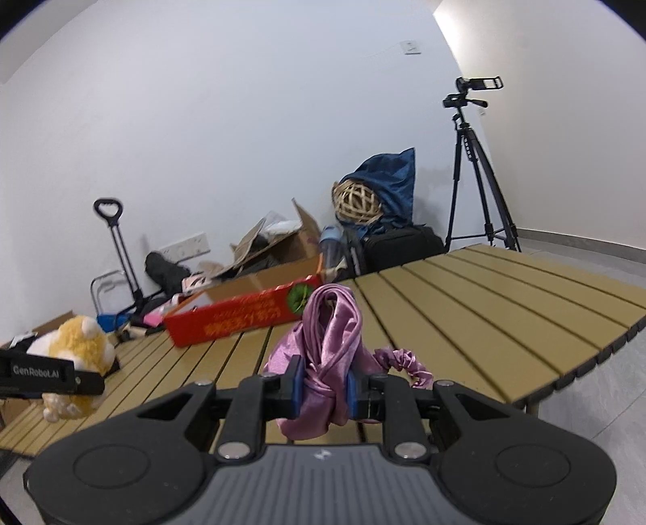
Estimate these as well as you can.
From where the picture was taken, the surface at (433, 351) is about 30.4 cm away.
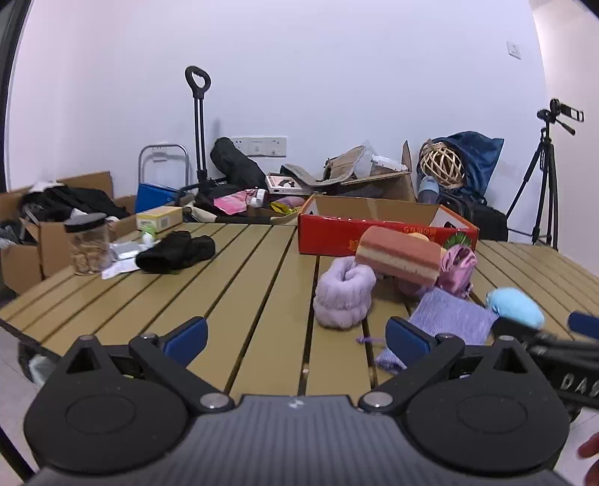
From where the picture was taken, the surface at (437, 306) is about 26.4 cm away.
